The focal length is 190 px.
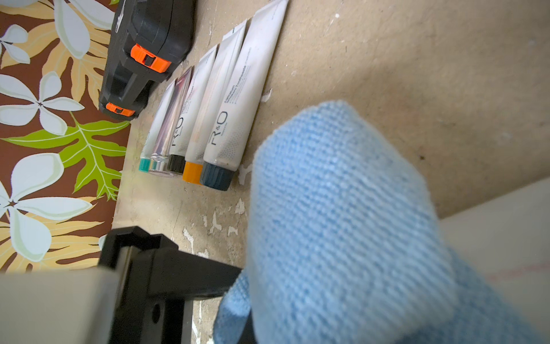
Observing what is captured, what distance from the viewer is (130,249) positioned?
0.340ft

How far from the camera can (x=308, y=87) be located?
0.469 ft

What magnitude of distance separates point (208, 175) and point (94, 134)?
0.613m

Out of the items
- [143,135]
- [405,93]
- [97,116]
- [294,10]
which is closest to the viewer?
[405,93]

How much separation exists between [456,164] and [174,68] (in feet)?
1.357

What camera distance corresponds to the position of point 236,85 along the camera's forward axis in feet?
0.581

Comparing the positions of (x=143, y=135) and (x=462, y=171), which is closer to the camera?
(x=462, y=171)

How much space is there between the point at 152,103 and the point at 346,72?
0.462m

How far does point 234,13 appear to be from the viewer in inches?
9.29

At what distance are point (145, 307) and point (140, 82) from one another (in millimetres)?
408

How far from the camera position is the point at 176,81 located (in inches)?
13.49

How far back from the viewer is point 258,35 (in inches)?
6.82

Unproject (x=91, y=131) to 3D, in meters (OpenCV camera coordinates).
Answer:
(-0.522, -0.107, 0.551)

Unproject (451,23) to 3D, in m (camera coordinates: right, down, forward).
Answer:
(0.084, -0.065, 0.091)

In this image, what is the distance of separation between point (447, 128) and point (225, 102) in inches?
6.15

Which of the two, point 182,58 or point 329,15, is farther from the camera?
point 182,58

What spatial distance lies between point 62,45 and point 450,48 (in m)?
0.785

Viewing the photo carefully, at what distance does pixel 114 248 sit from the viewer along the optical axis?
10.0 cm

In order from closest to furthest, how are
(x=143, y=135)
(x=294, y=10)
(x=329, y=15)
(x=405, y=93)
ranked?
(x=405, y=93) < (x=329, y=15) < (x=294, y=10) < (x=143, y=135)

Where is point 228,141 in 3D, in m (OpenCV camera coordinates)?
(-0.039, -0.024, 0.165)

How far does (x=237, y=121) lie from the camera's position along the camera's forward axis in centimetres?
16.5

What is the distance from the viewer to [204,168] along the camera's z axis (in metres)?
0.169

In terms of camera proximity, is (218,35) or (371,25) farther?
(218,35)
